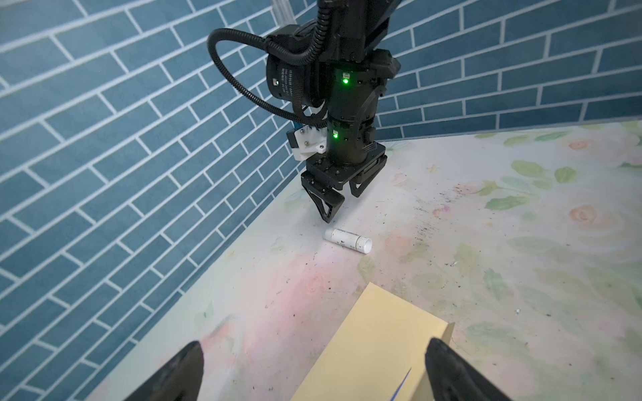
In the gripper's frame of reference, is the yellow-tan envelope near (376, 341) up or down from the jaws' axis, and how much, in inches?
6.6 in down
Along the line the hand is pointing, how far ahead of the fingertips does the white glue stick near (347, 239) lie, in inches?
about 10.9 in
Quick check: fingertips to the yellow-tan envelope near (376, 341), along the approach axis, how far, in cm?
about 12.7 cm
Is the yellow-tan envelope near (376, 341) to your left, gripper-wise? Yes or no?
no
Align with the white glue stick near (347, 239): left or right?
right
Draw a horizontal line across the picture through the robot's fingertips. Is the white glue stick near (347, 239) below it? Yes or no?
no
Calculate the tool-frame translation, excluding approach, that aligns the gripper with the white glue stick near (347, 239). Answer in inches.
2.6 in right, 4.8 in down
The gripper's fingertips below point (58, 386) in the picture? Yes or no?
no
